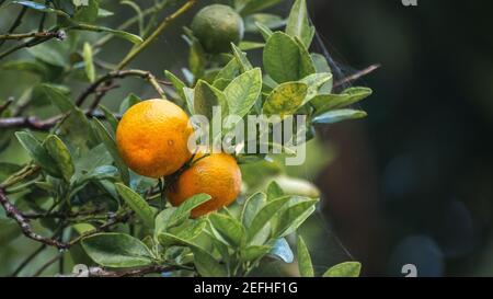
For the log: distance between the spot at 65,202 and the green leaf at pixel 117,250?
roughly 9.8 cm
Is it the green leaf at pixel 117,250 or the green unripe fruit at pixel 218,27 that's closer to the camera?
the green leaf
The spot at 261,169 and the spot at 65,202: which one is nearer to the camera?
the spot at 65,202
